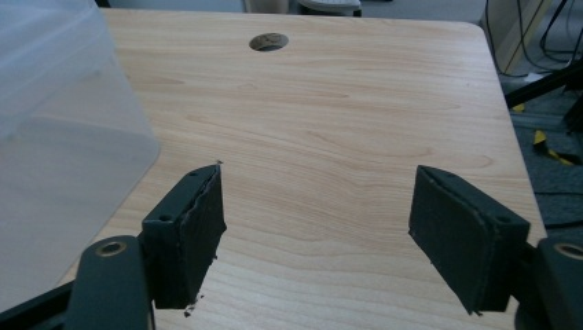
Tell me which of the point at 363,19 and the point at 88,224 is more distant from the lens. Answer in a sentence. For the point at 363,19 versus the point at 88,224, the deeper object is the point at 363,19.
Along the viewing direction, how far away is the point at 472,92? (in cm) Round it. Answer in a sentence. From the viewpoint of this photo, the point at 472,92 is 28 centimeters away.
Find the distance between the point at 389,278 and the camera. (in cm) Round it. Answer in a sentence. The image puts the point at 389,278 at a depth of 17 centimeters.
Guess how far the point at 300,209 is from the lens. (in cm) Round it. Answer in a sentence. The distance between the camera and the point at 300,209 comes out to 20 centimeters.
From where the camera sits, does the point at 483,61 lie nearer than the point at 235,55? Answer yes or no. Yes.
